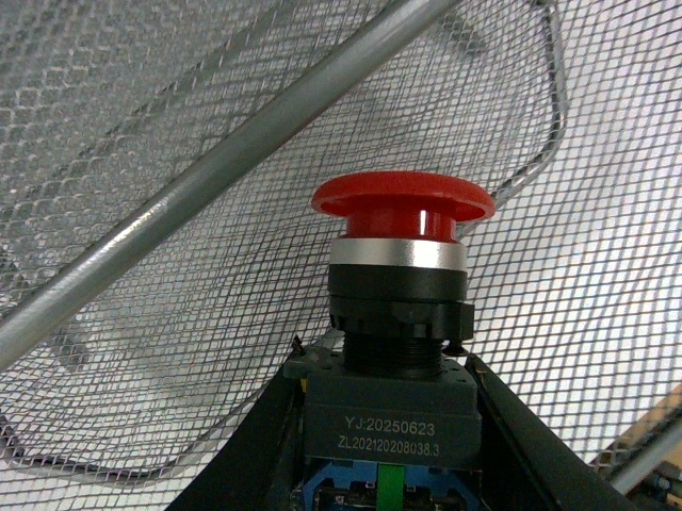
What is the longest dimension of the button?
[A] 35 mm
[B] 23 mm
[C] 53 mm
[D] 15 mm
A
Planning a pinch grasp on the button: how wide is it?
12 mm.
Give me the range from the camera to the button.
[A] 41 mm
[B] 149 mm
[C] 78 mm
C
